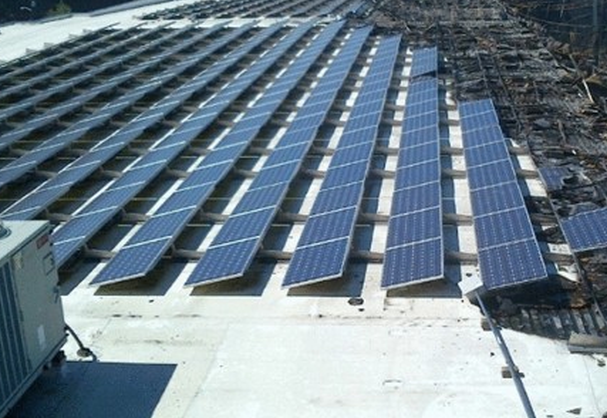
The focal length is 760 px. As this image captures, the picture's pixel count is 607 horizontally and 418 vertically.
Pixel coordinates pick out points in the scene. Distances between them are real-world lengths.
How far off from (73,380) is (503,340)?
573 centimetres

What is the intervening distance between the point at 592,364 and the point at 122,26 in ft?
121

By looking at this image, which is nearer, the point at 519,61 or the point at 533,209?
the point at 533,209

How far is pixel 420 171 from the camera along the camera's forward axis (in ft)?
52.1

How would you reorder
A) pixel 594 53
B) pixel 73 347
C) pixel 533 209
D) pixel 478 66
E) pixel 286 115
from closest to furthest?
pixel 73 347 → pixel 533 209 → pixel 286 115 → pixel 478 66 → pixel 594 53

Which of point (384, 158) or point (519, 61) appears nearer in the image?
point (384, 158)

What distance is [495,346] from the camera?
33.7 ft

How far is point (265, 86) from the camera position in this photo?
26.5 m

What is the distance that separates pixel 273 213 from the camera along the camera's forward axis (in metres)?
14.2

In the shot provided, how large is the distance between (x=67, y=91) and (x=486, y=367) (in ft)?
67.7

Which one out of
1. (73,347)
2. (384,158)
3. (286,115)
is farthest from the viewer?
(286,115)

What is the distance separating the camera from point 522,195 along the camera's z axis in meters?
14.3

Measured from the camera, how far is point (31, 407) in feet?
32.6

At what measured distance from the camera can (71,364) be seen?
10.7 metres

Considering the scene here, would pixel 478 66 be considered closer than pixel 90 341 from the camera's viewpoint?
No

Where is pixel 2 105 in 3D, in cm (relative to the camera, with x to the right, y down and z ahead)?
(-968, -334, 2510)

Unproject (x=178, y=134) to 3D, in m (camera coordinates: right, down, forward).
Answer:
(-3.32, -2.00, 20.51)

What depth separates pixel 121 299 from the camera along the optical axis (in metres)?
12.3

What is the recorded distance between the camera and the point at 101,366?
10.6m

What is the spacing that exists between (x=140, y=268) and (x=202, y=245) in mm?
1603

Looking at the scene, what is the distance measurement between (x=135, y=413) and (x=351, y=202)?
6194mm

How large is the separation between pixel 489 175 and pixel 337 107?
821cm

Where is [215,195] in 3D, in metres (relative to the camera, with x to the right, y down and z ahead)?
(-1.85, -0.29, 16.30)
